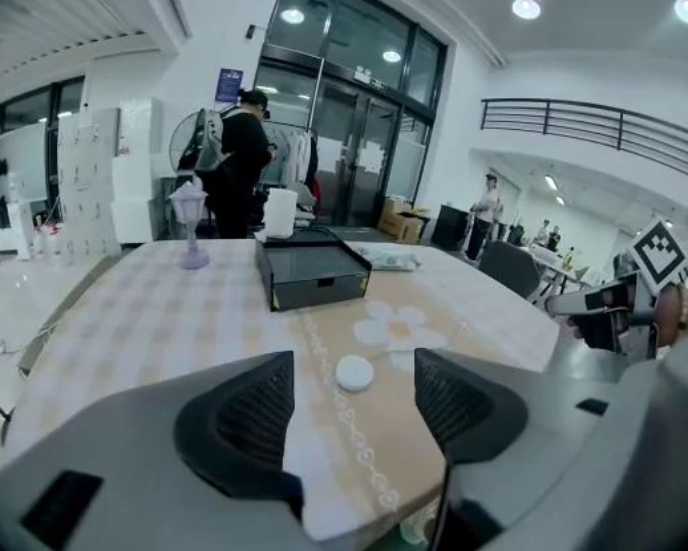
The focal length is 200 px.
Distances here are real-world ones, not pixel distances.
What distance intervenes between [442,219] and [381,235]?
140.4 cm

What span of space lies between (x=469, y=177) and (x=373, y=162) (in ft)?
9.355

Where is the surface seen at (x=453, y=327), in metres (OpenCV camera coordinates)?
(0.239, 0.118, 0.405)

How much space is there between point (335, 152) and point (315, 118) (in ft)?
2.146

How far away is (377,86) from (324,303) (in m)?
4.109

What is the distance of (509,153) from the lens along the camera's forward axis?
10.605 feet

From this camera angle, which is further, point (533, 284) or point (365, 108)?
point (365, 108)

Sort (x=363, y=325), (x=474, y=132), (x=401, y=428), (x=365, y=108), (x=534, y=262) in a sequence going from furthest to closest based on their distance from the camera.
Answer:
1. (x=474, y=132)
2. (x=365, y=108)
3. (x=534, y=262)
4. (x=363, y=325)
5. (x=401, y=428)

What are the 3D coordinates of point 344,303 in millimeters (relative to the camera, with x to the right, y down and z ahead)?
(1, 59, 422)

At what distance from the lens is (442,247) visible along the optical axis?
13.272ft

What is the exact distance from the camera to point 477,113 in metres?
3.414

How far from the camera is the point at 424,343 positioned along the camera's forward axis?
1.156 feet

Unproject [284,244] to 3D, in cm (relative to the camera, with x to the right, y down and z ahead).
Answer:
(-13.9, -7.0, 45.9)

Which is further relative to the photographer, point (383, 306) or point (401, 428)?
point (383, 306)

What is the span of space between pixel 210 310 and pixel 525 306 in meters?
0.870

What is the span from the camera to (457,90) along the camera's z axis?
2.950 metres

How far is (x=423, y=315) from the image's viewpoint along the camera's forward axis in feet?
1.407

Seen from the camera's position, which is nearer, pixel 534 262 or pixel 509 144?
pixel 534 262

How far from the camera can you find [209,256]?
1.510 feet

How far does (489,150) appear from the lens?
361.5cm

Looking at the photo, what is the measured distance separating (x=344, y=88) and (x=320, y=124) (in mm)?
785

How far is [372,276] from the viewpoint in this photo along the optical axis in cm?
54.5

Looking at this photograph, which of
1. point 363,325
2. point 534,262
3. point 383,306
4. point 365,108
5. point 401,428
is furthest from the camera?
point 365,108
